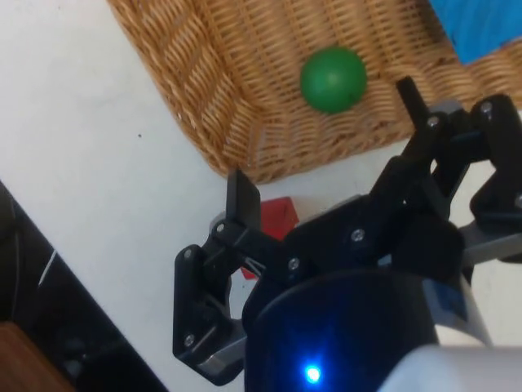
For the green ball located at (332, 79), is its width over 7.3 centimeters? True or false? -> false
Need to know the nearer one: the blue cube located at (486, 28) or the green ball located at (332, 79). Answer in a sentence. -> The blue cube is nearer the lens.
